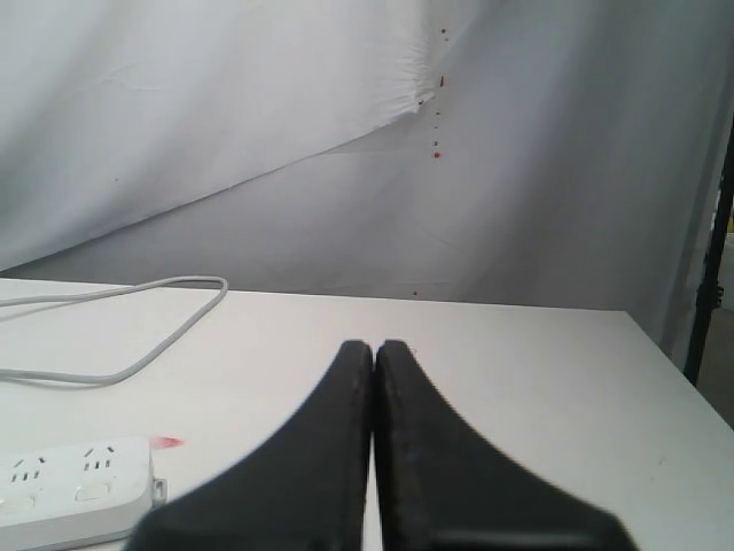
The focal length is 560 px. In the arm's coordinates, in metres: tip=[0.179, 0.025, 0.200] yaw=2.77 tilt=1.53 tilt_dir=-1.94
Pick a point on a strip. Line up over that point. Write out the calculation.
Strip: pixel (75, 488)
Where the gripper would land: below the picture
Gap right in the picture ≈ -0.168 m
Gap up in the picture ≈ 0.166 m
Picture right, in the arm's axes = (cos(yaw), sin(yaw)) = (cos(2.77), sin(2.77)) = (-0.932, 0.363)
Picture up, in the arm's axes = (-sin(yaw), cos(yaw)) = (-0.363, -0.932)
Move = gap right × picture right + gap up × picture up = -0.168 × (-0.932, 0.363) + 0.166 × (-0.363, -0.932) = (0.096, -0.216) m
New position = tip + move = (0.179, 0.025) + (0.096, -0.216) = (0.275, -0.191) m
Length of the move = √(0.096² + (-0.216)²) = 0.236 m
Already lined up (within 0.02 m)? 0.236 ≥ 0.02, so no
